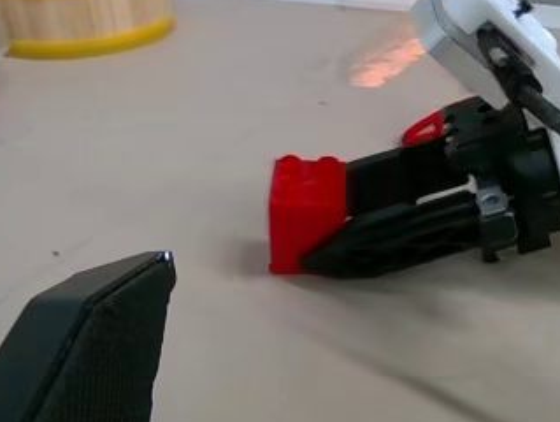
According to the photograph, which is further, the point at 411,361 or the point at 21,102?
the point at 21,102

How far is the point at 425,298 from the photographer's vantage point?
26.7 cm

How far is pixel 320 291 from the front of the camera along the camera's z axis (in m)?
0.277

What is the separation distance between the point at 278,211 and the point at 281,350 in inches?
2.17

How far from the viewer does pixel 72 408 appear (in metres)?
0.069

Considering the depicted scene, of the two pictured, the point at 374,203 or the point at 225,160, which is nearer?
the point at 374,203

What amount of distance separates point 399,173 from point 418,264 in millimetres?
42

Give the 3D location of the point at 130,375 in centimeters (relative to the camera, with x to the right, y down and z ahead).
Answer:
(-1.8, 2.0, 8.5)

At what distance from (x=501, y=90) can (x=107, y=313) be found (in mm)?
176

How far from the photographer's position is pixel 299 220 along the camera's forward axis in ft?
0.891

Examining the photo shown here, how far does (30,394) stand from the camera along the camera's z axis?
2.57 inches

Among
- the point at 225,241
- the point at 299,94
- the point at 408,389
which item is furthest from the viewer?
the point at 299,94

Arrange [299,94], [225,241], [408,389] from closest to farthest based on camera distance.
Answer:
[408,389], [225,241], [299,94]

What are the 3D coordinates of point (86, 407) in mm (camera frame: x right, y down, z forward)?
(-20, 20, 72)

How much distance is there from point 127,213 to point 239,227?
0.061 meters

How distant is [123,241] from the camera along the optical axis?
327 mm

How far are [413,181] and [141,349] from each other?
19.6 centimetres

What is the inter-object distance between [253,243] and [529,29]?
152 mm

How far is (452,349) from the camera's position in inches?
9.47

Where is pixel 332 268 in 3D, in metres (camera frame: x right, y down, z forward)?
(0.021, 0.023, 0.277)

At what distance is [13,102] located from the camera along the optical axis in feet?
1.748

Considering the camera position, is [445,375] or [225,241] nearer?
[445,375]

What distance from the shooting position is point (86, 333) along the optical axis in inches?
2.93
